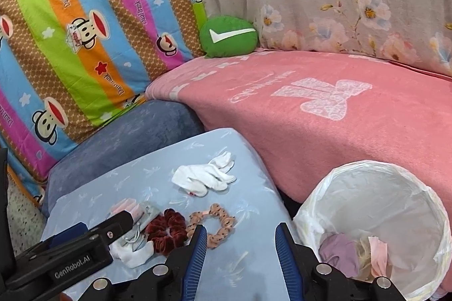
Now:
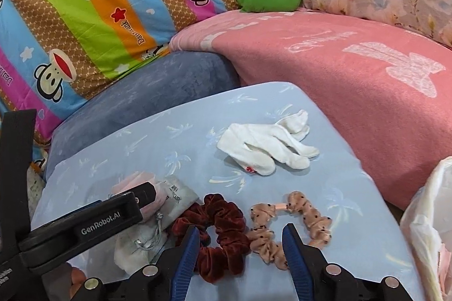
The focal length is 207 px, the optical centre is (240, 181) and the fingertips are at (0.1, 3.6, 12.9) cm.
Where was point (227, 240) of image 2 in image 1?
[174, 232]
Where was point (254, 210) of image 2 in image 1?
[191, 216]
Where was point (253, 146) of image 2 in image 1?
[193, 179]
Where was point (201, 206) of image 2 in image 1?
[162, 216]
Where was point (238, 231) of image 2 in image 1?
[180, 227]
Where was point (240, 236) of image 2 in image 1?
[180, 229]
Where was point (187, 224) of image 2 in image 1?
[154, 226]
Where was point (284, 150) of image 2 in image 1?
[213, 179]
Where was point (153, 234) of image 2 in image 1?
[134, 234]
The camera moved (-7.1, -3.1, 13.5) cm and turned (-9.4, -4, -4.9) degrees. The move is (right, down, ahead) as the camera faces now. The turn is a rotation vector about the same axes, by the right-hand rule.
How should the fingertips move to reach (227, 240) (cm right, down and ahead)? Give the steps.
Same point in image 1: (174, 232)
Lens distortion: small
Without the rotation = (174, 232) rotated by (9.4, 4, 4.9) degrees = (188, 192)
Disparity in y = 192 - 240 = -48 px
Pixels from centre = 192 - 181 = 11 px
Depth = (focal length * move down - pixels from centre * move ahead) / disparity = (207 * (-3.1) - 11 * 13.5) / (-48) = (-641.7 - 148.5) / (-48) = -790.2 / (-48) = 16.5 cm
Right of the camera ~ -1.1 cm
Down from the camera ~ 4.9 cm
From the fingertips = (right, down, depth) - fingertips = (-1.1, 4.9, 16.5) - (0.1, 3.6, 12.9) = (-1.2, 1.3, 3.6) cm
Between the fingers? no
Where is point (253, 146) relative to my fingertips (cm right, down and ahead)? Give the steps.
Same point in image 1: (193, 179)
Lens distortion: small
Without the rotation = (193, 179) rotated by (9.4, 4, 4.9) degrees = (209, 142)
Disparity in x = 209 - 253 = -44 px
Pixels from centre = 209 - 240 = -31 px
Depth = (focal length * move right - pixels from centre * move ahead) / disparity = (207 * (-7.1) - (-31) * 13.5) / (-44) = (-1469.7 - (-418.5)) / (-44) = -1051.2 / (-44) = 23.9 cm
Right of the camera = (x - centre x) * depth / focal length = (253 - 240) * 23.9 / 207 = 1.5 cm
Down from the camera = (y - centre y) * depth / focal length = (146 - 181) * 23.9 / 207 = -4.0 cm
From the fingertips = (right, down, depth) - fingertips = (1.5, -4.0, 23.9) - (0.1, 3.6, 12.9) = (1.4, -7.6, 11.0) cm
Between the fingers? no
